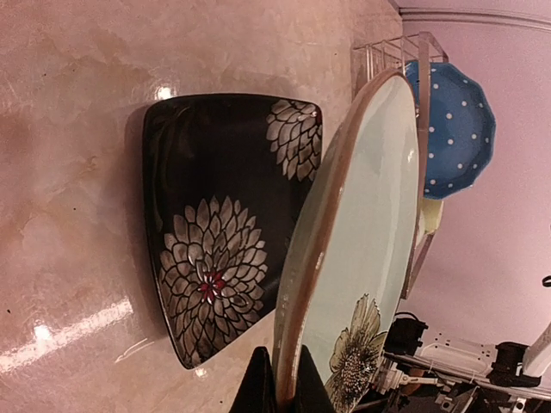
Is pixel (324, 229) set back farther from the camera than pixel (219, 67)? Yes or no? no
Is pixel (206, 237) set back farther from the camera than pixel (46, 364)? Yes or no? yes
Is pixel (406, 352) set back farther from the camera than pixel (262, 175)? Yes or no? yes
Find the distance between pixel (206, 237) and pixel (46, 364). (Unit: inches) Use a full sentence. The distance of pixel (206, 237) from pixel (46, 364) is about 5.7 in.
